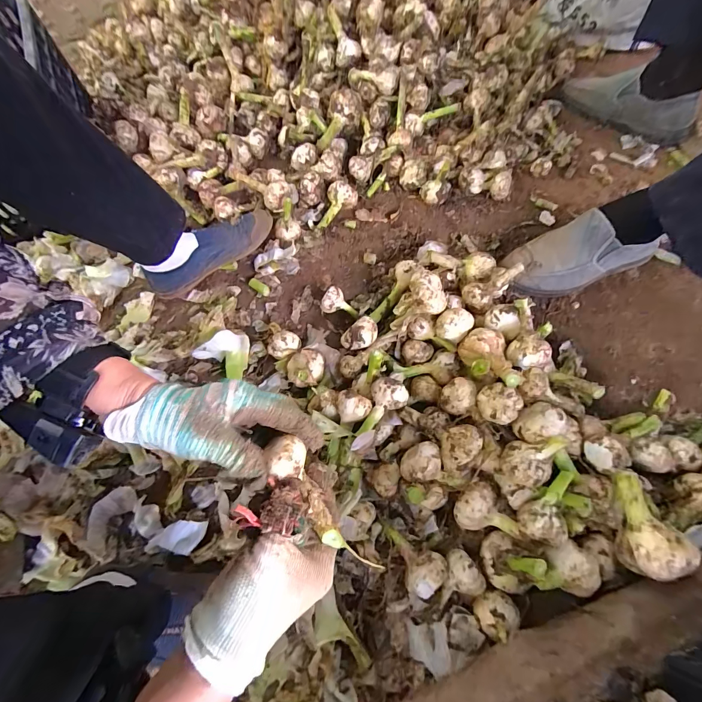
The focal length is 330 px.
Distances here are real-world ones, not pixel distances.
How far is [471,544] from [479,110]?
801 millimetres

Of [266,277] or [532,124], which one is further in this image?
[532,124]

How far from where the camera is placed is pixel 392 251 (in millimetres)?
634

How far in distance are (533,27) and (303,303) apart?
2.725ft

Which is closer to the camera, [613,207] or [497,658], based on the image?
[497,658]

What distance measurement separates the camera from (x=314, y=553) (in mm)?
248

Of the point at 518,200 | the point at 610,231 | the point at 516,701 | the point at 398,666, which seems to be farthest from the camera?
the point at 518,200

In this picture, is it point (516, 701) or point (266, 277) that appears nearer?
point (516, 701)

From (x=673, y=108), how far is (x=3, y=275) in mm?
1172

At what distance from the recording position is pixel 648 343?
577 mm

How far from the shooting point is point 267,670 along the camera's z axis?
0.39 metres

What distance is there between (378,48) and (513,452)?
33.62 inches

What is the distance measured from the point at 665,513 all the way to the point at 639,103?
864 millimetres

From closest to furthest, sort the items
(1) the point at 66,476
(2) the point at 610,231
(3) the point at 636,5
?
(1) the point at 66,476
(2) the point at 610,231
(3) the point at 636,5

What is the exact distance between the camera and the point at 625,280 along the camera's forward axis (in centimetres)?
62.9

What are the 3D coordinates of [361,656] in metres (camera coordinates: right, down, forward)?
(0.011, 0.331, 0.363)

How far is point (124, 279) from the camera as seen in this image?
0.63 metres

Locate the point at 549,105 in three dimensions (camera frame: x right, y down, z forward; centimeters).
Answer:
(44.3, -55.0, 75.8)

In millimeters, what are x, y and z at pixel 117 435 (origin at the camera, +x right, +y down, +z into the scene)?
(-184, 66, 257)

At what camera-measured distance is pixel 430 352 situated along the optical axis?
1.654 ft

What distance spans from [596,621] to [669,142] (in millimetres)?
974

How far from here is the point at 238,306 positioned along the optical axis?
1.889ft

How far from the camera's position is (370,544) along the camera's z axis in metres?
0.42
